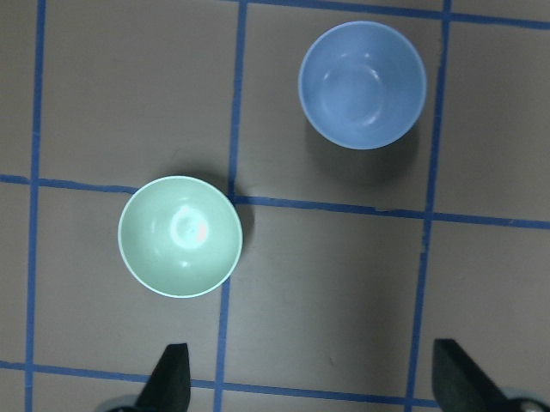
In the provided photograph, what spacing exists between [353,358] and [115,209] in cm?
31.4

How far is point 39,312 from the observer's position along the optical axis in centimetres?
44.8

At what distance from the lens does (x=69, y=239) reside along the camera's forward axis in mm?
438

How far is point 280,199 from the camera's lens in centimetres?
43.3

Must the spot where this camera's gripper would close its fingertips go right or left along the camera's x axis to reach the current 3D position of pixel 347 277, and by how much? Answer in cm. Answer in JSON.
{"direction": "right", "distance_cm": 6.6}

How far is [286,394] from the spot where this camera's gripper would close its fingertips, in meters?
0.336

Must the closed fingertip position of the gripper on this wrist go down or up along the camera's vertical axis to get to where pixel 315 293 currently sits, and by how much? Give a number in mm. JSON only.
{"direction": "down", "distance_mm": 39}

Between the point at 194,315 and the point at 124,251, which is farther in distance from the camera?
the point at 194,315

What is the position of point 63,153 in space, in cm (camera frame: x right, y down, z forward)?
(-23.2, -5.9, 43.1)

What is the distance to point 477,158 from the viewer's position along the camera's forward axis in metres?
0.427

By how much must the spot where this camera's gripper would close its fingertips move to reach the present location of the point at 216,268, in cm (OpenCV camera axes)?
(-7.8, 0.8, 26.7)

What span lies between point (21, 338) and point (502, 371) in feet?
1.806

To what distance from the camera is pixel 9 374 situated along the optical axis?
457 millimetres

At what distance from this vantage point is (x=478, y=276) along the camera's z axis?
1.449ft

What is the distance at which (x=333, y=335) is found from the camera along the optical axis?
0.449 metres

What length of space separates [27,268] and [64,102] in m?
0.189

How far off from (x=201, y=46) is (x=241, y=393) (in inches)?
15.19

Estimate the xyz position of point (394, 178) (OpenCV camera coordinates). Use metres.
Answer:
(0.126, -0.031, 0.430)

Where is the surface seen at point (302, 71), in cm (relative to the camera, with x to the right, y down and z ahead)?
(2.4, -13.4, 39.2)

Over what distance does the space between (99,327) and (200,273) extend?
0.134m

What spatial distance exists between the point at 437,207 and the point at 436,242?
39 mm

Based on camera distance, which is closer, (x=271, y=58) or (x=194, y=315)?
(x=271, y=58)

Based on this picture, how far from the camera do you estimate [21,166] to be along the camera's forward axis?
17.13 inches

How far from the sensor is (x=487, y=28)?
41.0 centimetres

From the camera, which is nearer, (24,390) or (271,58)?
(271,58)
